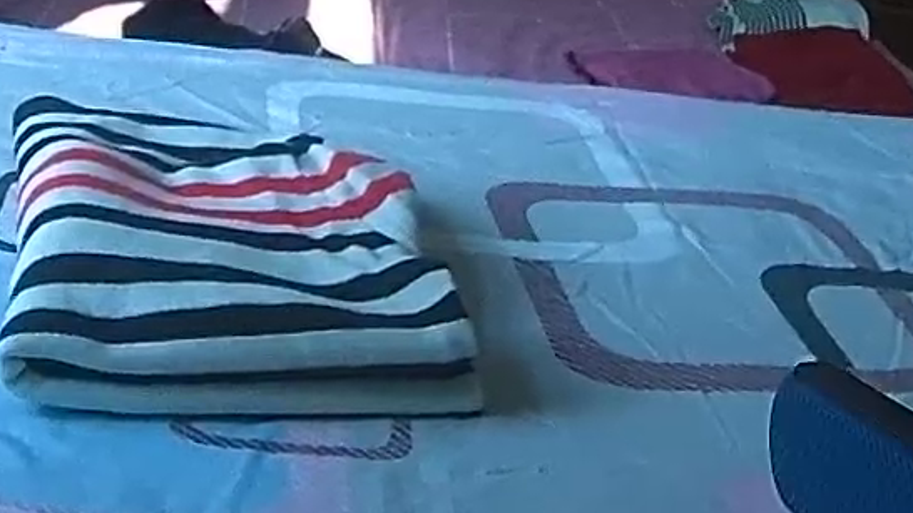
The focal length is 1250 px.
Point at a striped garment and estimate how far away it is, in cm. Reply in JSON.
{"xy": [194, 269], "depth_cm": 67.1}
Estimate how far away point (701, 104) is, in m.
1.079
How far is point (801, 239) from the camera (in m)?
0.856
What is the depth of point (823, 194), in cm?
92.5
